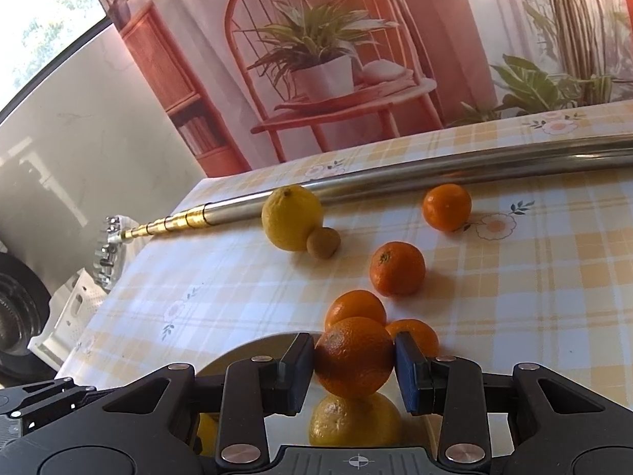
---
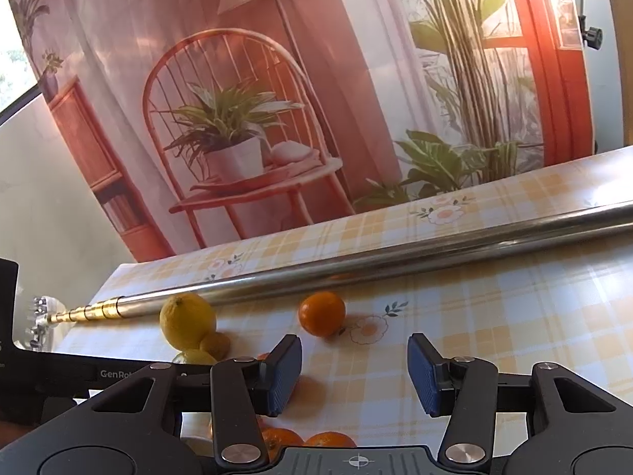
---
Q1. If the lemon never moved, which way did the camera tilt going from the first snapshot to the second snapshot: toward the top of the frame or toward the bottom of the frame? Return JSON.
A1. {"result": "toward the top of the frame"}

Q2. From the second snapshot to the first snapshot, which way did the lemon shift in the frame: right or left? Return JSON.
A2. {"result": "right"}

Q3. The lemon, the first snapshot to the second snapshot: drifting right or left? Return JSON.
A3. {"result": "left"}

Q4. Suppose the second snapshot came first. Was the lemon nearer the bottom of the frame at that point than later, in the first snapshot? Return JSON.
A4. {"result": "yes"}

